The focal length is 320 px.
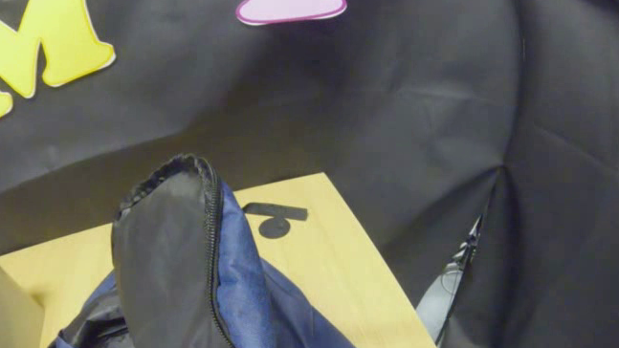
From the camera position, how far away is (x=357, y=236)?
0.511 metres

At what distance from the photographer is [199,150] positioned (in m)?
0.561

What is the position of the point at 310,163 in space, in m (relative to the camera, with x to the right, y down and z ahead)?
(0.003, -0.027, 0.649)

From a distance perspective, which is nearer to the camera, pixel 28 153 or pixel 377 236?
pixel 28 153

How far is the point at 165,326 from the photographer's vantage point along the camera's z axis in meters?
0.145

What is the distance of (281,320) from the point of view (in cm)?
30.1

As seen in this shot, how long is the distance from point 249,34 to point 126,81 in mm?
219

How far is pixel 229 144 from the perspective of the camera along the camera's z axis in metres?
0.574

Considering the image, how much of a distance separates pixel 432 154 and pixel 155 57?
22.06 inches

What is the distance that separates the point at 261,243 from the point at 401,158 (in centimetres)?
35.2

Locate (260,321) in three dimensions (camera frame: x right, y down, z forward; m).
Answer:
(-0.020, 0.071, 0.120)

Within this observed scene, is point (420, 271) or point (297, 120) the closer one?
point (297, 120)

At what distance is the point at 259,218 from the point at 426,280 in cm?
63.9

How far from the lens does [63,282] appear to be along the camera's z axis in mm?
439

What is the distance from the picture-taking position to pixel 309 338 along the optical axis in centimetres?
28.9

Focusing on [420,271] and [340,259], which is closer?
[340,259]

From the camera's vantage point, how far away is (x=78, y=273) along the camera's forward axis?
459 mm
